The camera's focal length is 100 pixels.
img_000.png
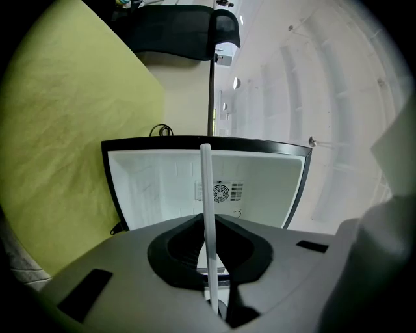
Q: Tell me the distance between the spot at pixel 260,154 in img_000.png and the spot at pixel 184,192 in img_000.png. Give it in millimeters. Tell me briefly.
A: Looks like 324 mm.
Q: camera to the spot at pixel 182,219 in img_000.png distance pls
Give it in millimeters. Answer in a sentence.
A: Its depth is about 89 mm.
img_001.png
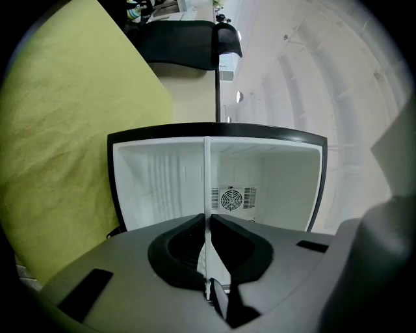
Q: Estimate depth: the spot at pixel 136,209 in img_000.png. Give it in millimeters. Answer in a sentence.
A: It's 214 mm away.
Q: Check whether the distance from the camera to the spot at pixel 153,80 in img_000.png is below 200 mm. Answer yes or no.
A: no
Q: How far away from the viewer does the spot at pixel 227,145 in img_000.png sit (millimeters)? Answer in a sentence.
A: I'd estimate 152 mm.
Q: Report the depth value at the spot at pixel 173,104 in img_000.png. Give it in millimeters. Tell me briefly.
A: About 479 mm from the camera.
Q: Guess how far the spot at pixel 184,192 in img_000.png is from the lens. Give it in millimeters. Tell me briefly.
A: 389 mm, roughly.
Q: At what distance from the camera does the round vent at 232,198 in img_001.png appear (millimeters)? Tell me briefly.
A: Somewhere near 347 mm.
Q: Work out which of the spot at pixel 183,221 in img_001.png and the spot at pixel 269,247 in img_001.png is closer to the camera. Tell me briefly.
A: Should be the spot at pixel 269,247 in img_001.png.
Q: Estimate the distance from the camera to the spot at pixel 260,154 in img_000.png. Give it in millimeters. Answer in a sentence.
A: It's 159 mm away.
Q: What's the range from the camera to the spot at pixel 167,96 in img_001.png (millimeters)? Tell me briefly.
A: 436 mm, roughly.
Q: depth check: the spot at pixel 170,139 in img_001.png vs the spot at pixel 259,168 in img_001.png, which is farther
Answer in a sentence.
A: The spot at pixel 259,168 in img_001.png is the more distant one.
